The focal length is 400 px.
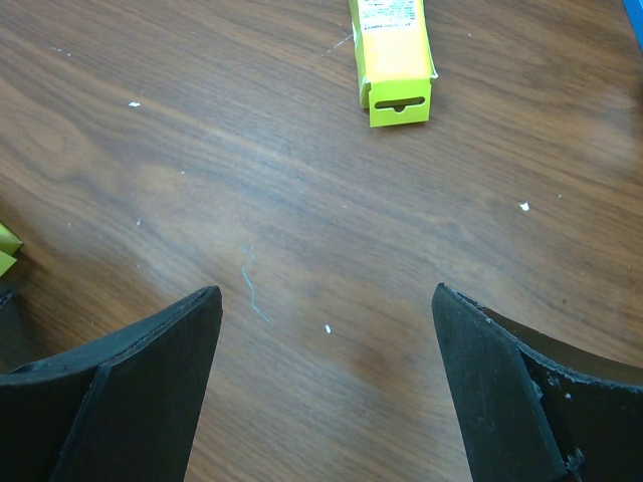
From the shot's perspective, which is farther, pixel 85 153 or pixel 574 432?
pixel 85 153

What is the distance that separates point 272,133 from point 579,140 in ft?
0.628

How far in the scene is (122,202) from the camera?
0.278 metres

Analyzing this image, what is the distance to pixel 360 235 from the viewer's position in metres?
0.249

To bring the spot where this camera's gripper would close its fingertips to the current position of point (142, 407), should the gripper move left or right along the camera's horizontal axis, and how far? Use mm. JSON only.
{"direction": "left", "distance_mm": 41}

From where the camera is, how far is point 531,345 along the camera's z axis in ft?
0.287

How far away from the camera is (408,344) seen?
0.237 metres

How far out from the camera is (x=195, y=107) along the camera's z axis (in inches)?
10.94

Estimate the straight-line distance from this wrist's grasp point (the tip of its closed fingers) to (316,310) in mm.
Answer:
101

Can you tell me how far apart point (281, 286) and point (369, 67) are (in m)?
0.141

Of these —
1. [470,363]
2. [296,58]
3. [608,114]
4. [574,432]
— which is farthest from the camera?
[296,58]

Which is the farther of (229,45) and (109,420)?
(229,45)

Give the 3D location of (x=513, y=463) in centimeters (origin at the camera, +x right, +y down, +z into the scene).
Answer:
(4.0, 4.7, 8.5)

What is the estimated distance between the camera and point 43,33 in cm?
30.6

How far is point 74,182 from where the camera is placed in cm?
28.6

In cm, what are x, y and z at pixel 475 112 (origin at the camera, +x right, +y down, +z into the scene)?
(9.2, -8.4, 24.7)

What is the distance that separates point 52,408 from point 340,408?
0.198 metres

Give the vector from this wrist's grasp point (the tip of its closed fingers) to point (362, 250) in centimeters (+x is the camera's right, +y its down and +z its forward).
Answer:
(2.2, -1.6, 9.8)

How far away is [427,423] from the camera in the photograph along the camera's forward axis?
0.755 feet

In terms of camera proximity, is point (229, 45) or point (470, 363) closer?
point (470, 363)

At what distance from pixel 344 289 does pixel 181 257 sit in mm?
112

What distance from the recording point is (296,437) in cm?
24.1

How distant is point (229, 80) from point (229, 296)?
0.150 m

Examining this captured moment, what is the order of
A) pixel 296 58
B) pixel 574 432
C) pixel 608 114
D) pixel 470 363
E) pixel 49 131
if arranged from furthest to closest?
pixel 49 131 > pixel 296 58 > pixel 608 114 > pixel 470 363 > pixel 574 432

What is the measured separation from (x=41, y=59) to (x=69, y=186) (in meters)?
0.108

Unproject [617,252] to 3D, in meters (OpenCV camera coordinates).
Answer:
(0.165, 0.003, 0.224)

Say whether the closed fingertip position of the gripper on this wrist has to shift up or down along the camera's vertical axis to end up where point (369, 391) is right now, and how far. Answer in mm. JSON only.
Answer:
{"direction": "down", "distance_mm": 69}
